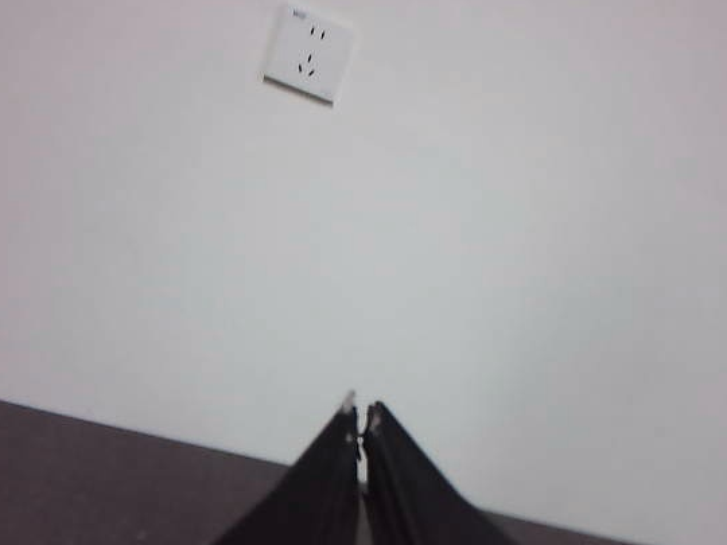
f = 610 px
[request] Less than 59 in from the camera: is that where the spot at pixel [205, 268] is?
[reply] Yes
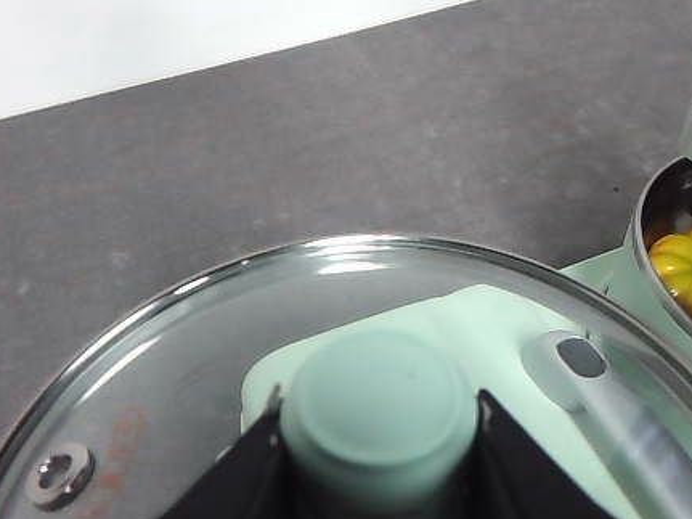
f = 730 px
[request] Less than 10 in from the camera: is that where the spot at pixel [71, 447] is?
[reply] Yes
